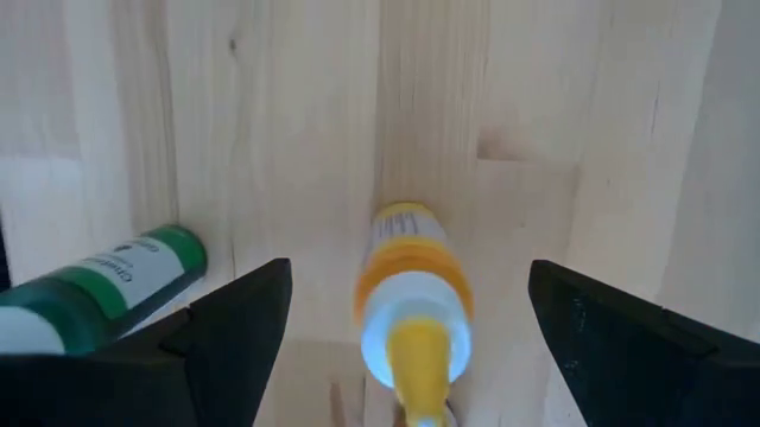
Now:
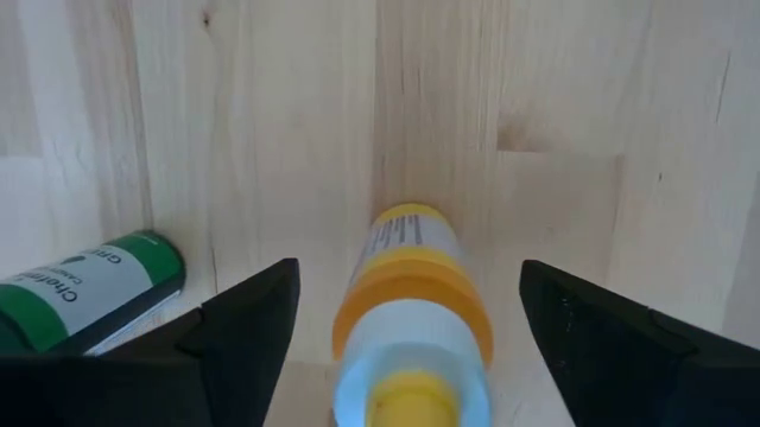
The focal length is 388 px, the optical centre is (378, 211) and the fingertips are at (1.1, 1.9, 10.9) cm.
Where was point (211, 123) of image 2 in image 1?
[234, 132]
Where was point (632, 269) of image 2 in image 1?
[587, 257]
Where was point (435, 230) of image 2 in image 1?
[428, 225]
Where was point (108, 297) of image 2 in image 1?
[152, 279]
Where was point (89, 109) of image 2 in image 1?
[125, 119]
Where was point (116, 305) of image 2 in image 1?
[159, 286]
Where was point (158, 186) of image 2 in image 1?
[185, 185]
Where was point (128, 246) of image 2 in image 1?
[162, 237]
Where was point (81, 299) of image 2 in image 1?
[135, 280]
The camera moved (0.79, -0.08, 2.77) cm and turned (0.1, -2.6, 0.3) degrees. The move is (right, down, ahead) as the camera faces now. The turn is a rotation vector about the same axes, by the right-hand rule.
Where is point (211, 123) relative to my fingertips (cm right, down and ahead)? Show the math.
Match in image 1: (234, 132)
Lens distortion: small
With the camera's turn undone = (234, 132) rotated by (-0.1, 2.6, -0.3) degrees = (253, 135)
Disparity in x = 253 - 211 = 42 px
Pixels from centre = 253 - 378 = -125 px
Depth = (focal length * move right - pixels from centre * move ahead) / disparity = (388 * 0.79 - (-125) * 2.77) / 42 = (306.52 - (-346.25)) / 42 = 652.77 / 42 = 15.5 cm
Right of the camera = (x - centre x) * depth / focal length = (211 - 378) * 15.5 / 388 = -6.7 cm
Down from the camera = (y - centre y) * depth / focal length = (123 - 211) * 15.5 / 388 = -3.5 cm
From the fingertips = (right, down, depth) - fingertips = (-6.7, -3.5, 15.5) - (1.1, 1.9, 10.9) = (-7.8, -5.4, 4.6) cm
Would the fingertips close on that exact spot? no
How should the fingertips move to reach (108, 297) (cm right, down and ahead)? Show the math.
Match in image 1: (152, 279)
Lens distortion: small
With the camera's turn undone = (152, 279) rotated by (-0.1, 2.6, -0.3) degrees = (175, 279)
Disparity in x = 175 - 108 = 67 px
Pixels from centre = 175 - 378 = -203 px
Depth = (focal length * move right - pixels from centre * move ahead) / disparity = (388 * 0.79 - (-203) * 2.77) / 67 = (306.52 - (-562.31)) / 67 = 868.83 / 67 = 13.0 cm
Right of the camera: about -9.2 cm
Down from the camera: about 2.9 cm
From the fingertips = (right, down, depth) - fingertips = (-9.2, 2.9, 13.0) - (1.1, 1.9, 10.9) = (-10.3, 1.0, 2.1) cm
Would the fingertips close on that exact spot? no
